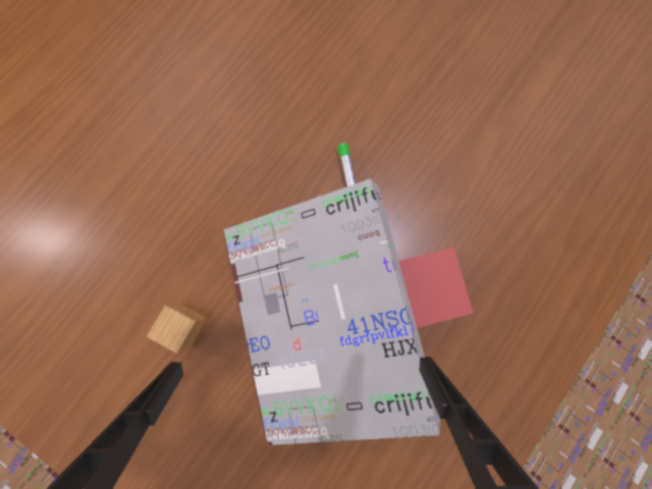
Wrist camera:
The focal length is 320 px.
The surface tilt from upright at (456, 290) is 90°.
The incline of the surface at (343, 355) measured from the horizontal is 24°.
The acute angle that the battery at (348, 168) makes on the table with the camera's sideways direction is 79°.
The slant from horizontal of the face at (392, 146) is 0°.
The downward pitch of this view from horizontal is 82°.
